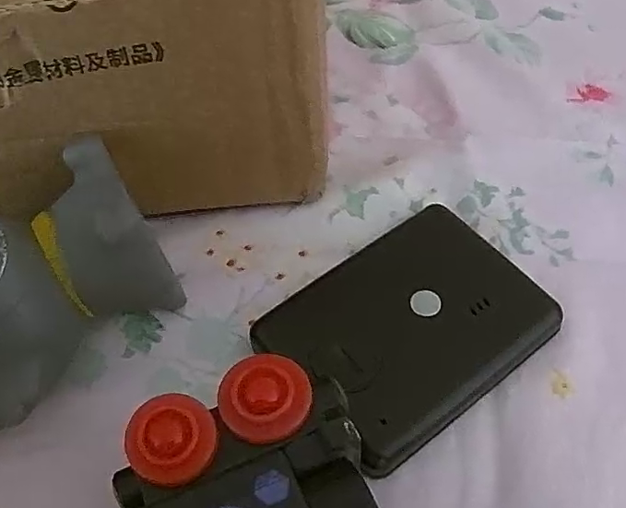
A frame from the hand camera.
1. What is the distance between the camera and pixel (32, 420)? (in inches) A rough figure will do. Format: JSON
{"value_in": 7}
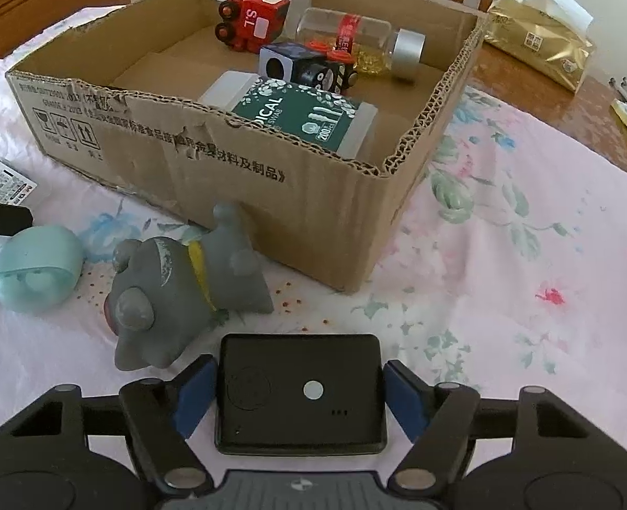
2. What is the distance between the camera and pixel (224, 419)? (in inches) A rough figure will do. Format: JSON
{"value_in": 5}
